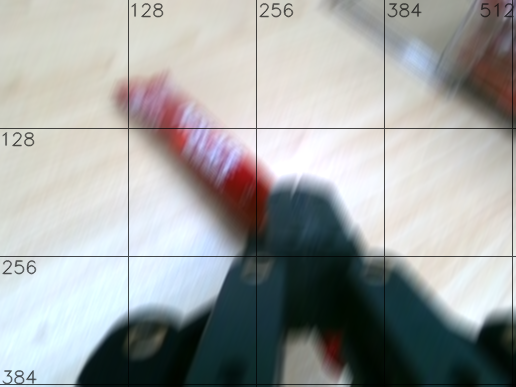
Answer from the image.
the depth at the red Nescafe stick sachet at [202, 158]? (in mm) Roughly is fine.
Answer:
~116 mm
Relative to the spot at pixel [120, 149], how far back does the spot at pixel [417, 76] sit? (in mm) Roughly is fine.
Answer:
~65 mm
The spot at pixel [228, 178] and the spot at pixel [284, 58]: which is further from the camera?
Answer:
the spot at pixel [284, 58]
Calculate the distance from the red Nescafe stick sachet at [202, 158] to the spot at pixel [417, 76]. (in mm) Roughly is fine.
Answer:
~159 mm
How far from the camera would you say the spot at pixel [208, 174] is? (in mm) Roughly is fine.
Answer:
~113 mm
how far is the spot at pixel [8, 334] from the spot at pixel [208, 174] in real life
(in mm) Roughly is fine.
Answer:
~74 mm
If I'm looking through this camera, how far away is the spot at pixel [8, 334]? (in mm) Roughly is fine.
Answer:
~100 mm
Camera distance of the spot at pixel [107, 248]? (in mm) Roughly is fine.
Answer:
~119 mm
